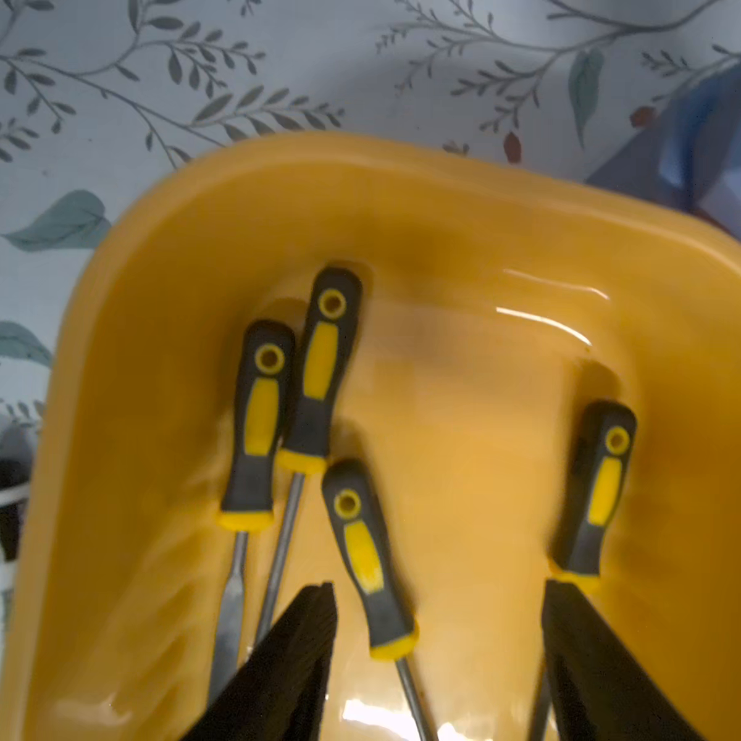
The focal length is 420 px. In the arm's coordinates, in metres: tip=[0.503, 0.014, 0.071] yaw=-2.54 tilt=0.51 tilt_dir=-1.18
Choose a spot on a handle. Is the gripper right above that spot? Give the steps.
Handle: at (353, 505)
Going straight down, the gripper lands at: (415, 527)
Gap right in the image: about -0.021 m
Gap up in the image: about 0.011 m
Image right, in the arm's axes = (cos(yaw), sin(yaw)) = (cos(-2.54), sin(-2.54)) = (-0.824, -0.566)
Image up, in the arm's axes = (-sin(yaw), cos(yaw)) = (0.566, -0.824)
Move = gap right * image right + gap up * image up = -0.021 * (-0.824, -0.566) + 0.011 * (0.566, -0.824) = (0.024, 0.003) m
Goal = tip + move = (0.503, 0.014) + (0.024, 0.003) = (0.527, 0.017) m
Length of the move = sqrt(0.024^2 + 0.003^2) = 0.024 m
Lined up (within 0.02 m)? 0.024 >= 0.02, so no
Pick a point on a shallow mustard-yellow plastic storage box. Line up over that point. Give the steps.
Shallow mustard-yellow plastic storage box: at (551, 294)
Going straight down, the gripper lands at: (415, 527)
Gap right in the image: about 0.044 m
Gap up in the image: about 0.075 m
Image right, in the arm's axes = (cos(yaw), sin(yaw)) = (cos(-2.54), sin(-2.54)) = (-0.824, -0.566)
Image up, in the arm's axes = (-sin(yaw), cos(yaw)) = (0.566, -0.824)
Move = gap right * image right + gap up * image up = 0.044 * (-0.824, -0.566) + 0.075 * (0.566, -0.824) = (0.006, -0.087) m
Goal = tip + move = (0.503, 0.014) + (0.006, -0.087) = (0.509, -0.073) m
Length of the move = sqrt(0.006^2 + (-0.087)^2) = 0.087 m
Lined up before moving (within 0.02 m)? 0.087 >= 0.02, so no
